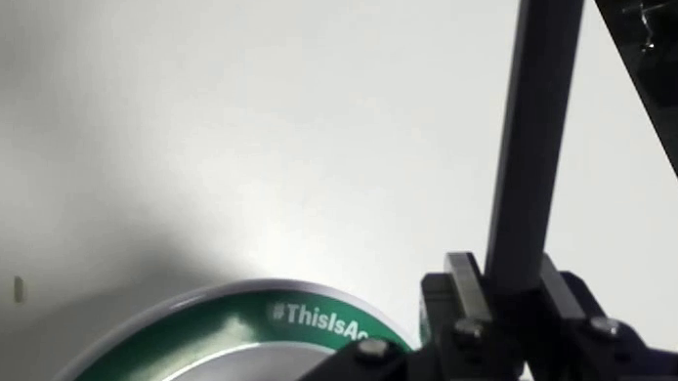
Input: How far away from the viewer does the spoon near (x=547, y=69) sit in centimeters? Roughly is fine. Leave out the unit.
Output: 13
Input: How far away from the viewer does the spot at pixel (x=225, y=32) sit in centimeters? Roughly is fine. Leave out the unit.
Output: 25
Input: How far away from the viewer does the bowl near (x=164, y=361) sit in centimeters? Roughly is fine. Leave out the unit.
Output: 18
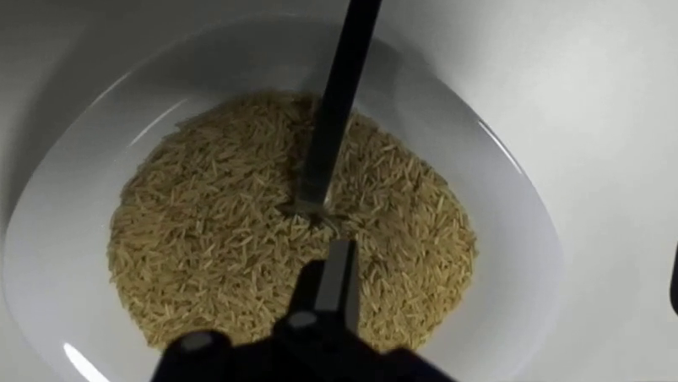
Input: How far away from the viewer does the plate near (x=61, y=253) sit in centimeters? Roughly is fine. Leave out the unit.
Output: 25
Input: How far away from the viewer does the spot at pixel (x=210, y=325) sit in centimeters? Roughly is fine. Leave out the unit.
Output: 27
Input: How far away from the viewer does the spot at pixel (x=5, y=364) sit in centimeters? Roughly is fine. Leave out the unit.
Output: 30
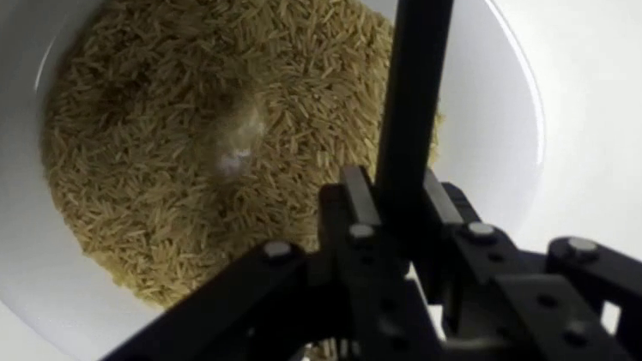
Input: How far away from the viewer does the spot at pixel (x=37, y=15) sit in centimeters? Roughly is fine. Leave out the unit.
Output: 20
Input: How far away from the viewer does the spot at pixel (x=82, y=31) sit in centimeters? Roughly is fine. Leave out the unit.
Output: 21
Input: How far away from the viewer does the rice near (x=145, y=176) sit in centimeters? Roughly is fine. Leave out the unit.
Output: 23
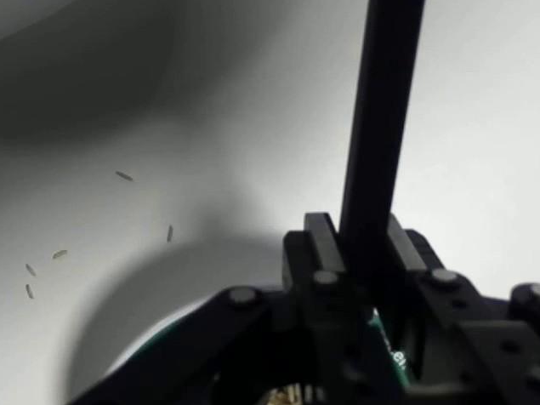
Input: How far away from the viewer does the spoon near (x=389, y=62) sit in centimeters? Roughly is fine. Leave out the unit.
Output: 13
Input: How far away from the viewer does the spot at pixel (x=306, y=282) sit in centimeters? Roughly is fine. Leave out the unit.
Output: 13
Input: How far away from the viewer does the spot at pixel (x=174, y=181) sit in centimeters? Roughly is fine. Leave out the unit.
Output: 27
